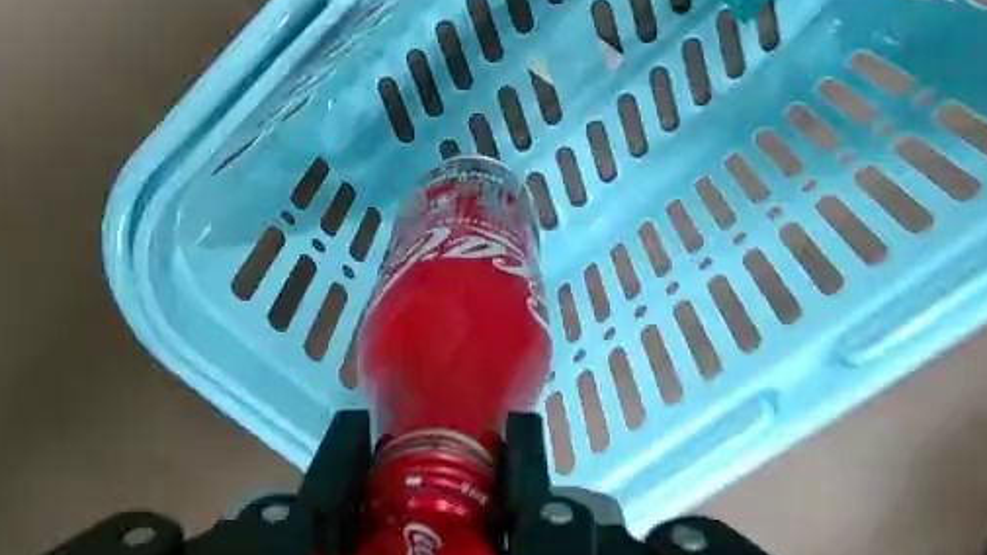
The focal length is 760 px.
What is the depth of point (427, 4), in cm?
38.3
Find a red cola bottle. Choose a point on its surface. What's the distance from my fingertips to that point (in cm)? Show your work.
Where the fingertips would meet: pixel (440, 456), depth ≈ 15.6 cm
Red cola bottle: pixel (452, 344), depth ≈ 17.5 cm
Ahead = object depth − fingertip depth = 17.5 − 15.6 = 1.9 cm
Right of the fingertips ≈ 0.2 cm
Down from the fingertips ≈ -2.0 cm
Distance = √(ahead² + right² + down²) = √(1.9² + 0.2² + (-2.0)²) = 2.8 cm
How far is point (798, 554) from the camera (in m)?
0.535
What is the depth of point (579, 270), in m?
0.417
